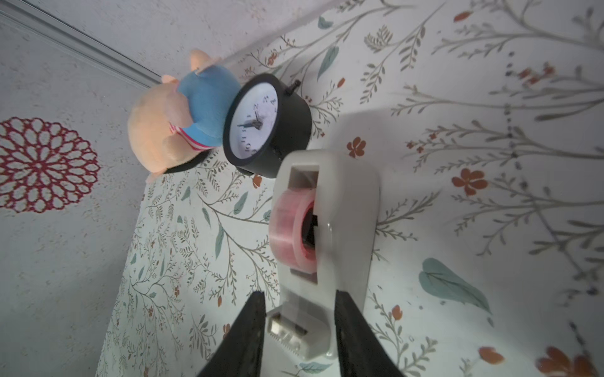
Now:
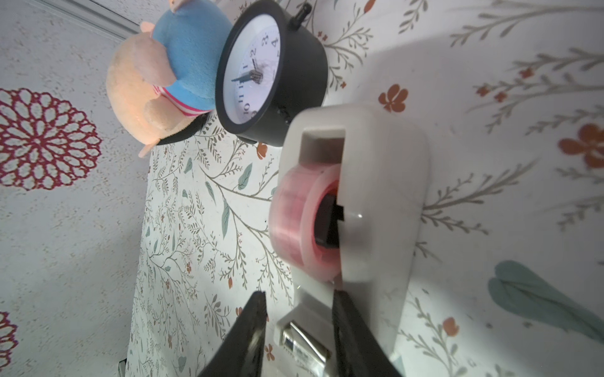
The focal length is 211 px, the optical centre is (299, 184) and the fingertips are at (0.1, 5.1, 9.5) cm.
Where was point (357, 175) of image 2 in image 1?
[329, 195]
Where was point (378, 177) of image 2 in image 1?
[341, 197]
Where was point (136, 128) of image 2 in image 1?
[147, 158]
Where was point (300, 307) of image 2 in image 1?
[286, 304]
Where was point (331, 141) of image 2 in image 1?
[312, 173]
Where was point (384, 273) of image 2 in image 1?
[350, 273]
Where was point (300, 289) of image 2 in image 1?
[286, 290]
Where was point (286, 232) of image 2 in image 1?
[281, 238]
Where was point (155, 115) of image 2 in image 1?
[171, 148]
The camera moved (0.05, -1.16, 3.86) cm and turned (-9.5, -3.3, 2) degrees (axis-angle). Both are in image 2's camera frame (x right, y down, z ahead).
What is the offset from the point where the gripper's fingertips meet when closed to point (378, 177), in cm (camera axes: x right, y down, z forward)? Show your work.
Same point in image 1: (341, 197)
Lens distortion: small
Without the rotation = (341, 197) rotated by (9.5, 3.3, -2) degrees = (354, 160)
Disparity in x = 354 − 378 = -24 px
Pixels from centre = 354 − 299 = 55 px
Depth = (focal length × move right − pixels from centre × move ahead) / disparity = (211 × 0.05 − 55 × 3.86) / (-24) = (10.55 − 212.3) / (-24) = -201.75 / (-24) = 8.4 cm
Right of the camera = (x − centre x) × depth / focal length = (378 − 299) × 8.4 / 211 = 3.1 cm
Down from the camera = (y − centre y) × depth / focal length = (177 − 184) × 8.4 / 211 = -0.3 cm
From the fingertips = (right, down, depth) − fingertips = (3.1, -0.3, 8.4) − (0.1, 5.1, 9.5) = (3.0, -5.4, -1.1) cm
Would closing now pinch that exact spot? no
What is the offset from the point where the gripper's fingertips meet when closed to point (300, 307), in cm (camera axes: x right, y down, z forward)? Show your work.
Same point in image 1: (286, 304)
Lens distortion: small
Without the rotation = (286, 304) rotated by (9.5, 3.3, -2) degrees = (302, 261)
Disparity in y = 261 − 307 = -46 px
Pixels from centre = 261 − 184 = 77 px
Depth = (focal length × move down − pixels from centre × move ahead) / disparity = (211 × (-1.16) − 77 × 3.86) / (-46) = (-244.76 − 297.22) / (-46) = -541.98 / (-46) = 11.8 cm
Right of the camera ≈ 0.0 cm
Down from the camera ≈ 6.4 cm
From the fingertips = (right, down, depth) − fingertips = (0.0, 6.4, 11.8) − (0.1, 5.1, 9.5) = (-0.1, 1.3, 2.3) cm
Would closing now pinch that exact spot? no
